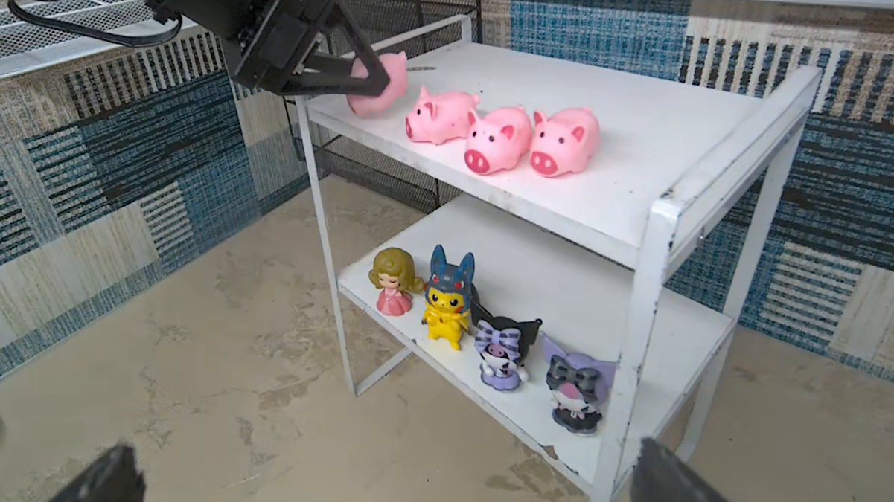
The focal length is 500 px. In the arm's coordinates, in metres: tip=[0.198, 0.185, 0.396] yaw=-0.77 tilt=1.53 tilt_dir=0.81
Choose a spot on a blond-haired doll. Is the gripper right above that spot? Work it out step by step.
Blond-haired doll: pixel (391, 277)
Where the gripper would land: below the picture
Error right in the picture: about -0.005 m
Error up in the picture: about 0.289 m
Picture right, in the arm's axes = (cos(yaw), sin(yaw)) = (cos(-0.77), sin(-0.77)) = (0.718, -0.696)
Picture up, in the arm's axes = (-sin(yaw), cos(yaw)) = (0.696, 0.718)
Move = error right * picture right + error up * picture up = -0.005 * (0.718, -0.696) + 0.289 * (0.696, 0.718) = (0.198, 0.211) m
New position = tip + move = (0.198, 0.185) + (0.198, 0.211) = (0.396, 0.396) m
Distance to move = sqrt(0.198^2 + 0.211^2) = 0.289 m
Lined up (within 0.02 m)? 0.289 >= 0.02, so no
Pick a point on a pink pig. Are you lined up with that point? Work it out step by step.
Pink pig: pixel (566, 143)
Where the gripper would land: below the picture
Error right in the picture: about 0.097 m
Error up in the picture: about 0.187 m
Picture right, in the arm's axes = (cos(yaw), sin(yaw)) = (cos(-0.77), sin(-0.77)) = (0.718, -0.696)
Picture up, in the arm's axes = (-sin(yaw), cos(yaw)) = (0.696, 0.718)
Move = error right * picture right + error up * picture up = 0.097 * (0.718, -0.696) + 0.187 * (0.696, 0.718) = (0.200, 0.067) m
New position = tip + move = (0.198, 0.185) + (0.200, 0.067) = (0.398, 0.252) m
Distance to move = sqrt(0.200^2 + 0.067^2) = 0.211 m
Lined up (within 0.02 m)? 0.211 >= 0.02, so no
